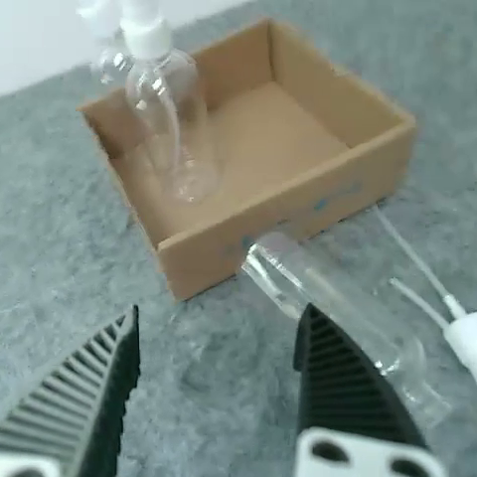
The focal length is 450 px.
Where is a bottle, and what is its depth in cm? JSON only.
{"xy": [163, 93], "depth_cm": 25.1}
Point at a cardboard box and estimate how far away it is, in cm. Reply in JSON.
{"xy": [313, 146], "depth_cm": 32.0}
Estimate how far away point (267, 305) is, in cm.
25.4
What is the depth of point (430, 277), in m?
0.24
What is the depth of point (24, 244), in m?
0.33
